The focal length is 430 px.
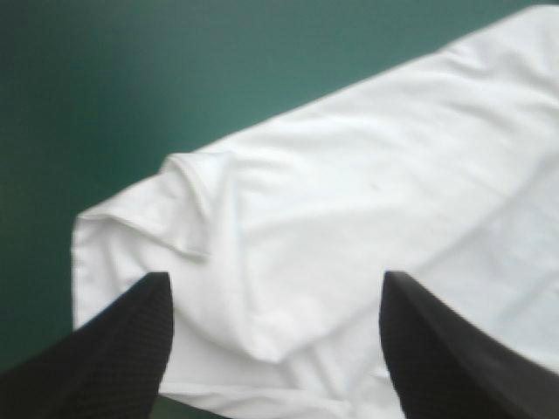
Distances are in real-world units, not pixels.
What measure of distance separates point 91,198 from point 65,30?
0.132 meters

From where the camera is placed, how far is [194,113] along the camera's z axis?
0.326 metres

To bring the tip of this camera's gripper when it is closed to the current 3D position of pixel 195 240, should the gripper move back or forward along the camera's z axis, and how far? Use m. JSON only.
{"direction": "forward", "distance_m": 0.175}

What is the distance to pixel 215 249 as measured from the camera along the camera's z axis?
295 mm

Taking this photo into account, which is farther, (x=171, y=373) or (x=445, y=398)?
(x=171, y=373)

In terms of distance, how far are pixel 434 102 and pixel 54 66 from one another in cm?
28.7

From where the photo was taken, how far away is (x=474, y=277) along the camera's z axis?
0.311 m

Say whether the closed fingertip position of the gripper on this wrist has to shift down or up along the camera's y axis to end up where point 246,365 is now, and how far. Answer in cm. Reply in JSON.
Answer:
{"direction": "down", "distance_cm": 8.5}

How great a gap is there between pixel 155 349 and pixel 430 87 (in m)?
0.295

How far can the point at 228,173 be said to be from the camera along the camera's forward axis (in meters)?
0.318

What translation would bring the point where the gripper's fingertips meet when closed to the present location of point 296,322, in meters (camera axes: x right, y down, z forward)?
(0.012, 0.058, 0.168)

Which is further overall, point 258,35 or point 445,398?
point 258,35

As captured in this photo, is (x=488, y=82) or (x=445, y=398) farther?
(x=488, y=82)

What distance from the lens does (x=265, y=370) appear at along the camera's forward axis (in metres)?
0.282

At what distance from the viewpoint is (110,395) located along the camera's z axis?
0.079 m

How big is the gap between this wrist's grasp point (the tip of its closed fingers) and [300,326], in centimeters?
17.9

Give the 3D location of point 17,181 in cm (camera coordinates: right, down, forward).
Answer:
(-18.6, -0.5, 31.4)

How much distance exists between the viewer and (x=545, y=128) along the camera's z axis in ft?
1.083

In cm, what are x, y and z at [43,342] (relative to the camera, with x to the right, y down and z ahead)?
(-15.9, 10.6, 29.8)

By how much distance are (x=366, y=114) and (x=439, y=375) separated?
265 mm

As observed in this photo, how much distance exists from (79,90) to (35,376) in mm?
298

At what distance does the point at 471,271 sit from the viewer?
12.26 inches

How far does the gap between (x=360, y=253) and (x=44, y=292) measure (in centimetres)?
22.2

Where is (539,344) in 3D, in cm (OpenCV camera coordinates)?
(18.4, 11.0, 30.5)

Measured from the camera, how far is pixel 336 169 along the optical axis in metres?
0.320
